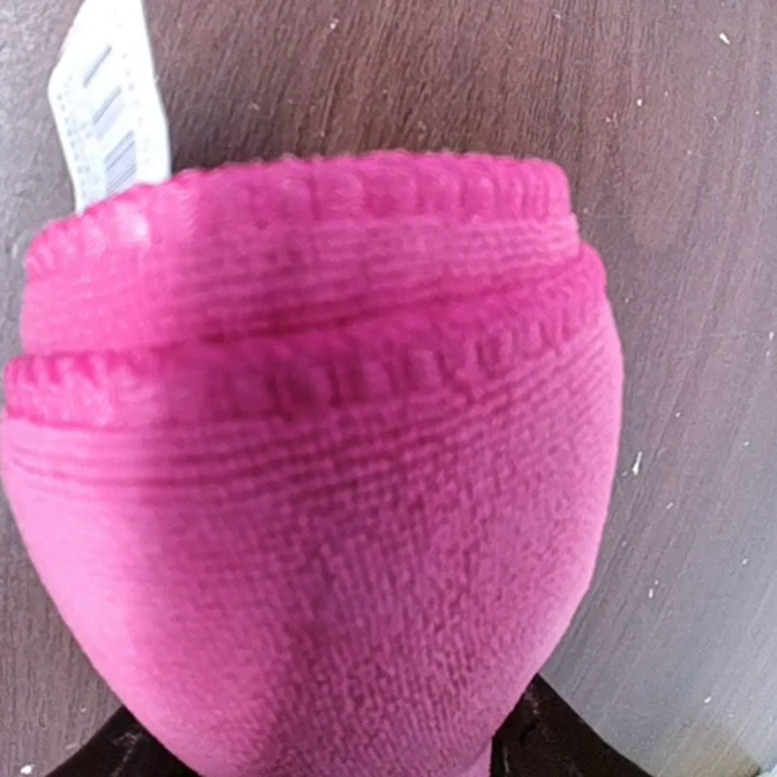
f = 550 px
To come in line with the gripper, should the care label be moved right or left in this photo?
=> right
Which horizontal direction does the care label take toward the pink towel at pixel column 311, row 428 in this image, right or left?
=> right
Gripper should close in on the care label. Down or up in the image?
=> up
